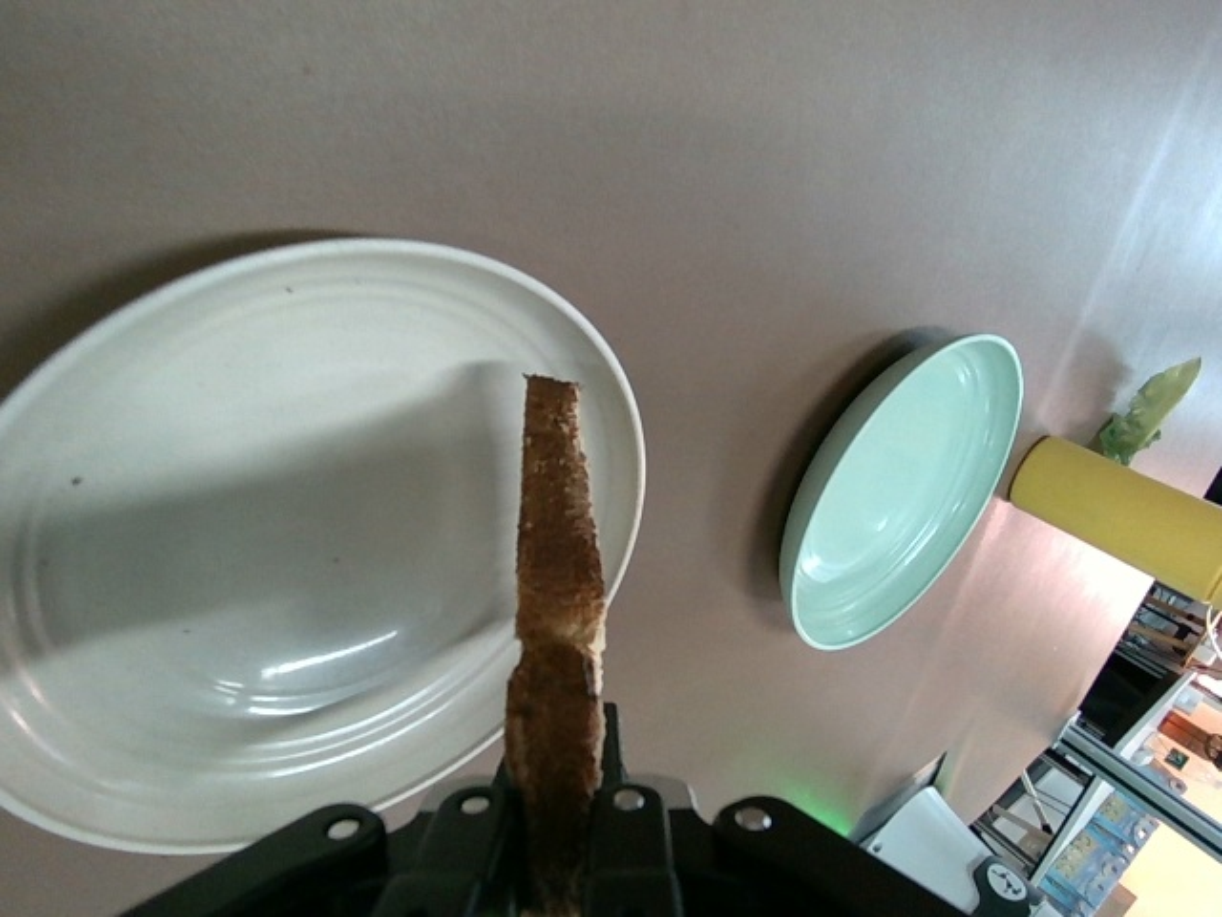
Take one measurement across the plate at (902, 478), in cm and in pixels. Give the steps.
Physical size ~ 18.9 cm
Opposite edges: (800, 632), (997, 336)
Apparent size = sqrt((997 - 800)**2 + (632 - 336)**2) = 356 px
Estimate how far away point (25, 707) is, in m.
0.182
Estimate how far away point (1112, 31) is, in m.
0.369
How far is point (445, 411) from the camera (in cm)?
22.7
